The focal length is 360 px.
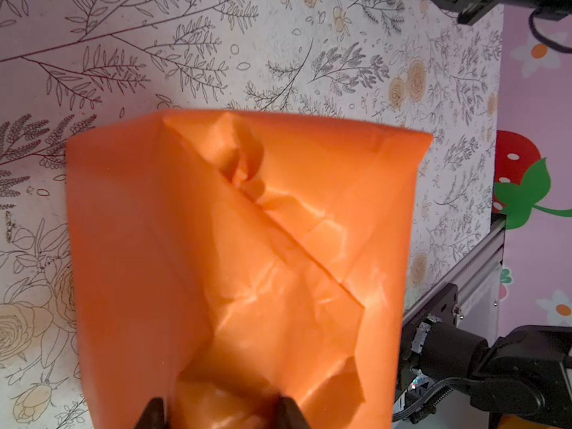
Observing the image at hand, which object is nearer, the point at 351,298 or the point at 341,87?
the point at 351,298

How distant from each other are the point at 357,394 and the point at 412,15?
35.4cm

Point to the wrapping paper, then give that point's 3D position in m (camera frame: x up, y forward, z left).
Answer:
[251, 252], at (-0.007, 0.075, 0.008)

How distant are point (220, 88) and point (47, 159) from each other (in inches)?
4.12

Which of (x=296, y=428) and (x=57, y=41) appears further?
(x=57, y=41)

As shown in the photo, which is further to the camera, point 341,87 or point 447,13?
point 447,13

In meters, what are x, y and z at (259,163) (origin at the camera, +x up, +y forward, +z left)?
(0.010, 0.078, 0.006)

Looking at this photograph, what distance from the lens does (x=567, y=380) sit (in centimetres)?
36.5

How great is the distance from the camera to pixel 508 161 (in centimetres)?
62.8

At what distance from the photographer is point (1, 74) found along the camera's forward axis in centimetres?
13.1

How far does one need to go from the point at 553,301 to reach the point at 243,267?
0.74 metres

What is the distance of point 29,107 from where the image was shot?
14.0 cm

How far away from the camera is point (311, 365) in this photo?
8.9cm

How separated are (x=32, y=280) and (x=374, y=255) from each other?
15.0 centimetres

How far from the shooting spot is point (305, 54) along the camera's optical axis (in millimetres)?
263

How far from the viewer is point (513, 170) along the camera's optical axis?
63.0 centimetres

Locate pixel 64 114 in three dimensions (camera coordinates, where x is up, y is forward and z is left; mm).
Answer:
(43, 151, 103)

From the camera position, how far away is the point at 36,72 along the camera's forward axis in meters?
0.14
